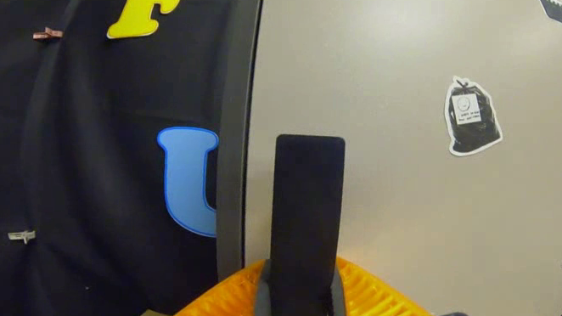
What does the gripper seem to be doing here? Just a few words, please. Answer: Reaching towards a pale, flat surface
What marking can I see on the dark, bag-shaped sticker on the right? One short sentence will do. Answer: It has a small white label with a round mark on it.
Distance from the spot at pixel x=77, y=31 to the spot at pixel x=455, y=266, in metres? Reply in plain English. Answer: Straight-line distance, the spot at pixel x=455, y=266 to the spot at pixel x=77, y=31: 1.122 meters.
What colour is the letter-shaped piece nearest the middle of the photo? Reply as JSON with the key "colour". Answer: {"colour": "blue"}
